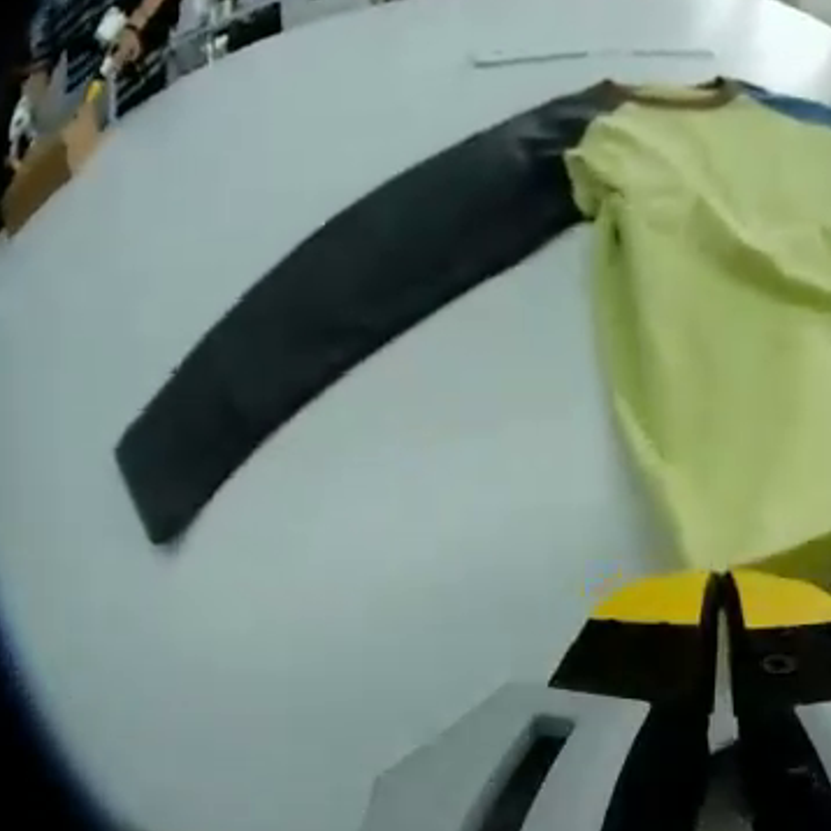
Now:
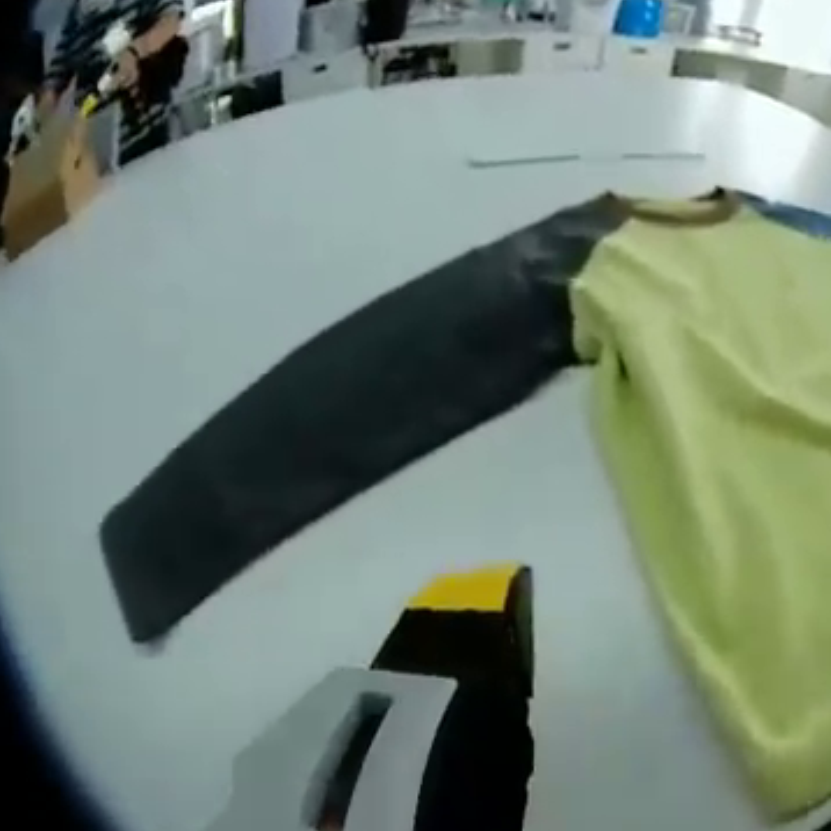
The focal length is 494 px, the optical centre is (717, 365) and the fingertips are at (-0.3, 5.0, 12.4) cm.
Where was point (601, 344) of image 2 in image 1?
[599, 203]
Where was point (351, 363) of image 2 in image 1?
[357, 242]
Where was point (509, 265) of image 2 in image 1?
[509, 145]
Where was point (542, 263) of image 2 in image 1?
[542, 142]
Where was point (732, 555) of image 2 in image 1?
[700, 390]
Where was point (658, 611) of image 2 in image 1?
[616, 433]
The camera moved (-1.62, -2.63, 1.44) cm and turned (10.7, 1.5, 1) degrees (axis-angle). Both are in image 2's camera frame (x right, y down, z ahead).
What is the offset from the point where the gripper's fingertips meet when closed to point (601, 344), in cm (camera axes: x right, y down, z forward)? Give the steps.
Match in image 1: (599, 203)
Lens distortion: too large to triangulate
Depth ≈ 26.9 cm
Right of the camera = (x − centre x) × depth ÷ focal length = (601 − 717) × 26.9 ÷ 494 = -6.3 cm
Down from the camera = (y − centre y) × depth ÷ focal length = (344 − 365) × 26.9 ÷ 494 = -1.1 cm
From the fingertips = (right, down, depth) − fingertips = (-6.3, -1.1, 26.9) − (-0.3, 5.0, 12.4) = (-6.0, -6.1, 14.5) cm
Between the fingers? no
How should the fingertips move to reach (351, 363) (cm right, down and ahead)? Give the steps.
Match in image 1: (357, 242)
Lens distortion: too large to triangulate
Depth ≈ 21.2 cm
Right of the camera ≈ -19.7 cm
Down from the camera ≈ -0.1 cm
From the fingertips = (right, down, depth) − fingertips = (-19.7, -0.1, 21.2) − (-0.3, 5.0, 12.4) = (-19.4, -5.1, 8.8) cm
Between the fingers? no
